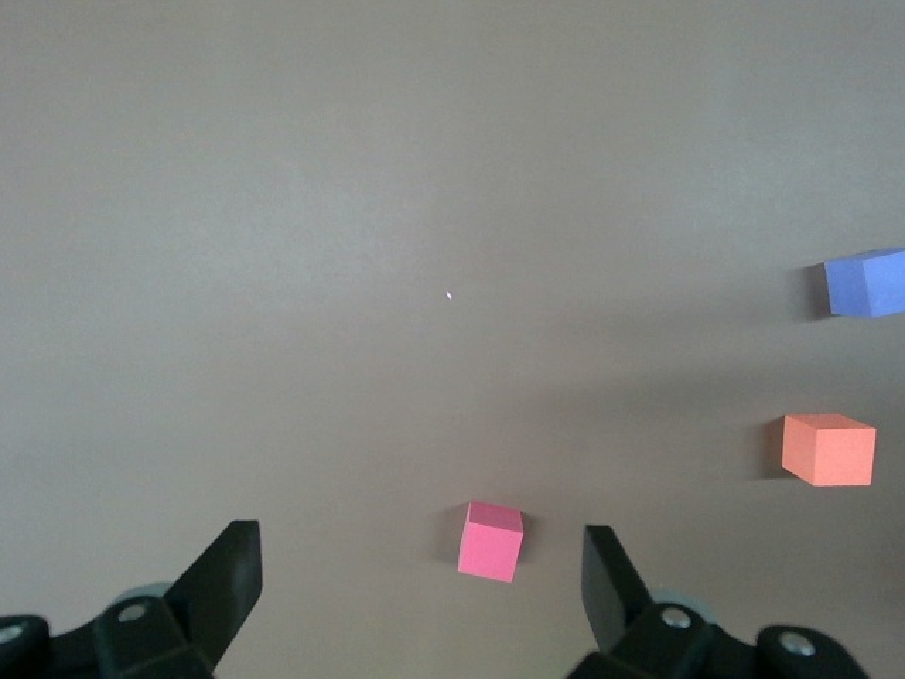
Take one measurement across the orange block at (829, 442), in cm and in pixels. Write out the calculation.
Actual size: about 7.6 cm
Edge pixels: (829, 415), (829, 484)
Apparent size = 484 - 415 = 69 px
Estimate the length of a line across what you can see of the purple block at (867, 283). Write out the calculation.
Actual size: about 6.6 cm
Edge pixels: (864, 253), (872, 318)
Apparent size = sqrt((872 - 864)^2 + (318 - 253)^2) = 65 px
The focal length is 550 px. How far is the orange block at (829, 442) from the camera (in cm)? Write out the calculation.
Depth = focal length * actual size / apparent size = 550 * 7.6 / 69 = 60.6 cm
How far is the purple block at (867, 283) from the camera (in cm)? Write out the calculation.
Depth = focal length * actual size / apparent size = 550 * 6.6 / 65 = 55.8 cm
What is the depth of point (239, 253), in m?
0.618
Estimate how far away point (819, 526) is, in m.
0.638
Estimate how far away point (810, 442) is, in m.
0.573
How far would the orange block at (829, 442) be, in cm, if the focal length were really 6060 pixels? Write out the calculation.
Depth = focal length * actual size / apparent size = 6060 * 7.6 / 69 = 667.5 cm
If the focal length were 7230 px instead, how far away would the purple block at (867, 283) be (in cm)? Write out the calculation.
Depth = focal length * actual size / apparent size = 7230 * 6.6 / 65 = 734.1 cm
